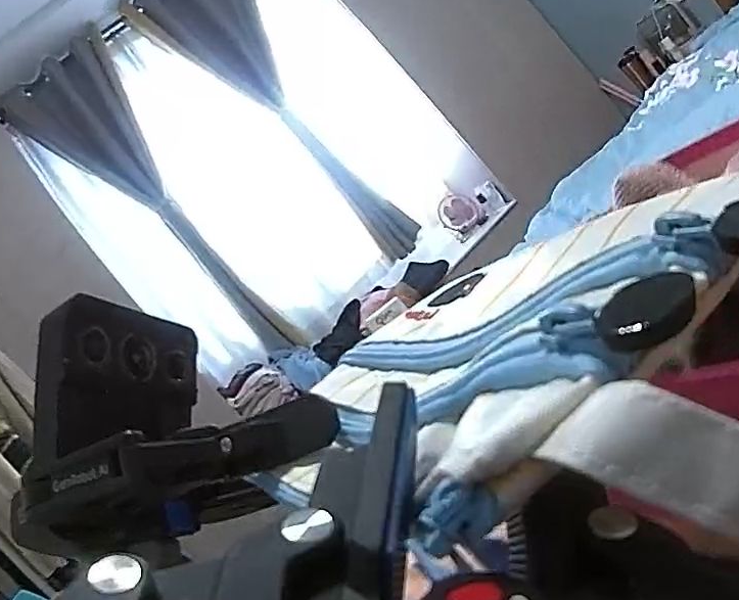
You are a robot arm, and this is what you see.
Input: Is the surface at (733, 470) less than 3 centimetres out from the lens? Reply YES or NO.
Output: NO
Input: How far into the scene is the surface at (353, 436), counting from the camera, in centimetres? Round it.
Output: 19
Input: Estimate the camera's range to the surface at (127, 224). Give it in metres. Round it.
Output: 2.49
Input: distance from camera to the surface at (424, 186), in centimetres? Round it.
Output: 276
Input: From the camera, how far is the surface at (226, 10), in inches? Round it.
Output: 103
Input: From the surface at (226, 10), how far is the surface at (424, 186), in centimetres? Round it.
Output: 123
